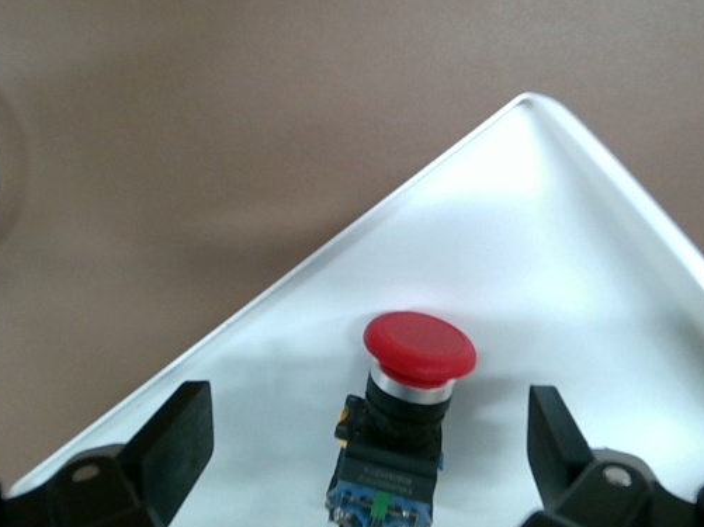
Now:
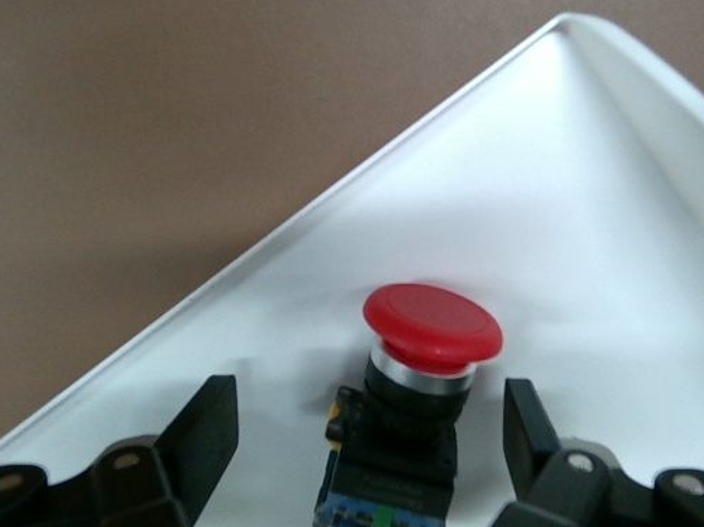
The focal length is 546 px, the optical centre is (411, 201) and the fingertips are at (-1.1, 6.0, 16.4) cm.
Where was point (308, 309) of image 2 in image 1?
[323, 329]
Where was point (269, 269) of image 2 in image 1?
[290, 298]
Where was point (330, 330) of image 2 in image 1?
[341, 348]
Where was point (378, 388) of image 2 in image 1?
[376, 399]
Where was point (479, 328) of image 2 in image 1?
[457, 350]
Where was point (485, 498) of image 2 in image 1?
[466, 487]
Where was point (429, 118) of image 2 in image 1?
[419, 177]
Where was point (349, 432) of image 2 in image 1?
[353, 432]
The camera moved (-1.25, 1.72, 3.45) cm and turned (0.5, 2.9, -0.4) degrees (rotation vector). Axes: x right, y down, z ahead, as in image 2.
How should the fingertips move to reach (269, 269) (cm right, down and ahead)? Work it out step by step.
Same point in image 1: (290, 298)
Lens distortion: small
Corrected for the turn = (290, 298) rotated by (-0.5, -2.9, 0.4) degrees = (260, 303)
Parallax in y = 303 - 269 = 34 px
Pixels from centre = 303 - 201 = 102 px
Depth = (focal length * move down - pixels from centre * move ahead) / parallax = (546 * 1.72 - 102 * 3.45) / 34 = (939.12 - 351.9) / 34 = 587.22 / 34 = 17.3 cm
Right of the camera = (x - centre x) * depth / focal length = (269 - 411) * 17.3 / 546 = -4.5 cm
Down from the camera = (y - centre y) * depth / focal length = (269 - 201) * 17.3 / 546 = 2.2 cm
Offset = (right, down, depth) - fingertips = (-4.5, 2.2, 17.3) - (-1.1, 6.0, 16.4) = (-3.4, -3.8, 0.9) cm
Is that point where the fingertips would close? no
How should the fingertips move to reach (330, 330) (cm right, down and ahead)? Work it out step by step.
Same point in image 1: (341, 348)
Lens distortion: small
Corrected for the turn = (341, 348) rotated by (-0.5, -2.9, 0.4) degrees = (311, 354)
Parallax in y = 354 - 330 = 24 px
Pixels from centre = 354 - 201 = 153 px
Depth = (focal length * move down - pixels from centre * move ahead) / parallax = (546 * 1.72 - 153 * 3.45) / 24 = (939.12 - 527.85) / 24 = 411.27 / 24 = 17.1 cm
Right of the camera = (x - centre x) * depth / focal length = (330 - 411) * 17.1 / 546 = -2.5 cm
Down from the camera = (y - centre y) * depth / focal length = (330 - 201) * 17.1 / 546 = 4.0 cm
Offset = (right, down, depth) - fingertips = (-2.5, 4.0, 17.1) - (-1.1, 6.0, 16.4) = (-1.4, -2.0, 0.7) cm
Is that point where the fingertips would close? no
